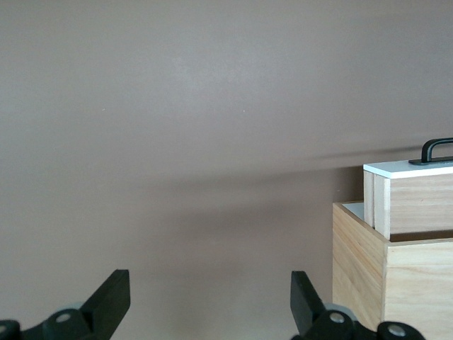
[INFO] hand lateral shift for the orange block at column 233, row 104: Orange block not found.
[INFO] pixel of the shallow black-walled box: Not in this picture.
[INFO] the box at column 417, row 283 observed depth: 396 mm.
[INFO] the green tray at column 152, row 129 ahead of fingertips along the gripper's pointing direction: No green tray in view.
